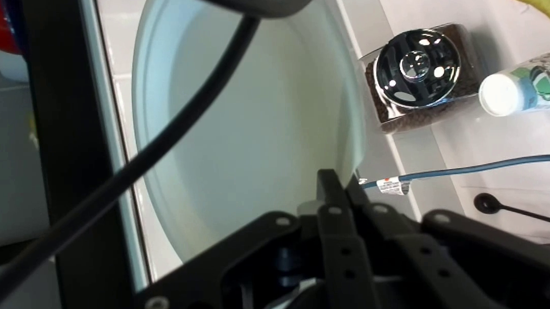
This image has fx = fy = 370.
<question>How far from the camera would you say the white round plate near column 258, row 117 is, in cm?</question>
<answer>Approx. 20.5cm.</answer>
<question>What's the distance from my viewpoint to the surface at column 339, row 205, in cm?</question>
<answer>Approx. 13.2cm.</answer>
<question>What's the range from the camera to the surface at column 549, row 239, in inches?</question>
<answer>Approx. 24.8in.</answer>
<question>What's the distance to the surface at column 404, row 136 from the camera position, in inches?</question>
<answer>Approx. 31.2in.</answer>
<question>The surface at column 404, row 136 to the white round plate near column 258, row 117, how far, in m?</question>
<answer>Approx. 0.653m.</answer>
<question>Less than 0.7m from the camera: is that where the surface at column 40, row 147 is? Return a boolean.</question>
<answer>True</answer>
